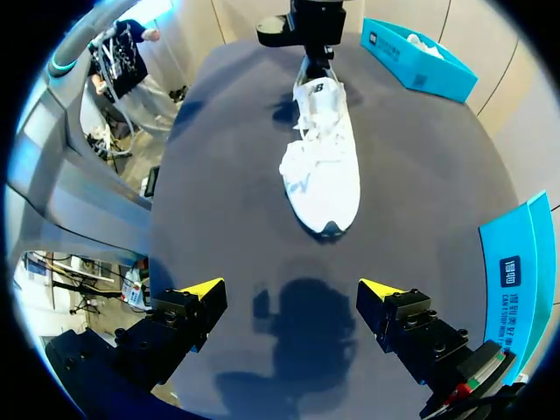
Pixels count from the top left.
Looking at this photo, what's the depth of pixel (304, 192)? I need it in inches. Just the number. 8.7
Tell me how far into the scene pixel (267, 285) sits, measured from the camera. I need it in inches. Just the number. 9.3
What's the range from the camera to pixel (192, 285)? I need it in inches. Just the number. 9.5
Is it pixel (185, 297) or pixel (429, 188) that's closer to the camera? pixel (185, 297)
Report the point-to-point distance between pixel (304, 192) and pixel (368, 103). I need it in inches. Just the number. 11.5
